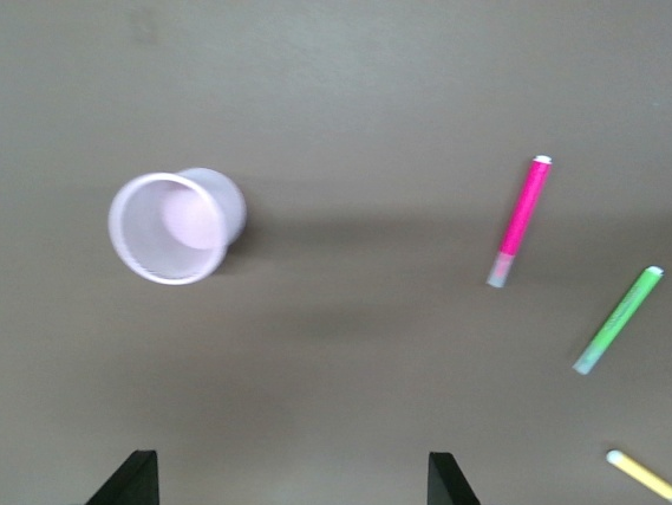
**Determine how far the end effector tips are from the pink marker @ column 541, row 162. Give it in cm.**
38.0 cm

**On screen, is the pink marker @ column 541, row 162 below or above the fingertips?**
above

